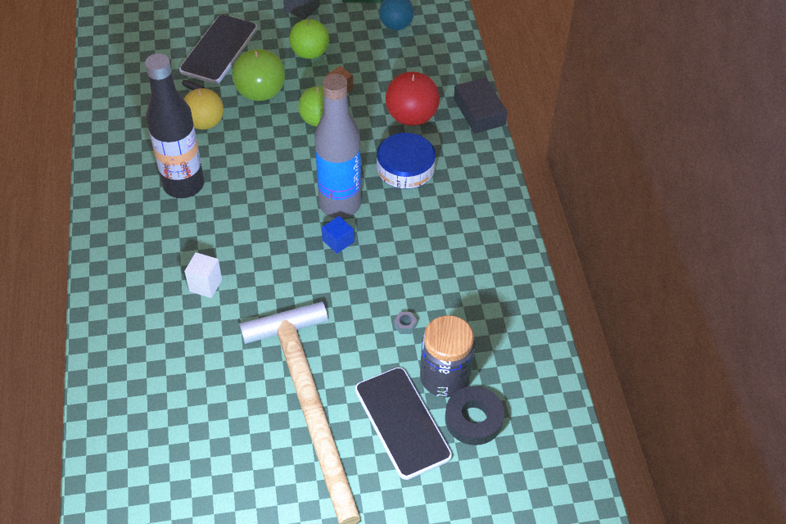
**How far into the scene is the bottle @ (172,133), counting from the camera? (Unit: cm) No need to be exact.**
around 142 cm

**how far is the bottle @ (172,133) from the phone @ (219,49) in real life
(Unit: cm) No need to be exact.**
around 33 cm

**Compare the nut @ (405,318) with the ball @ (396,14): which one is closer to the camera?**
the nut

**please estimate depth for point (20,369)
(Unit: cm) No need to be exact.**
around 237 cm

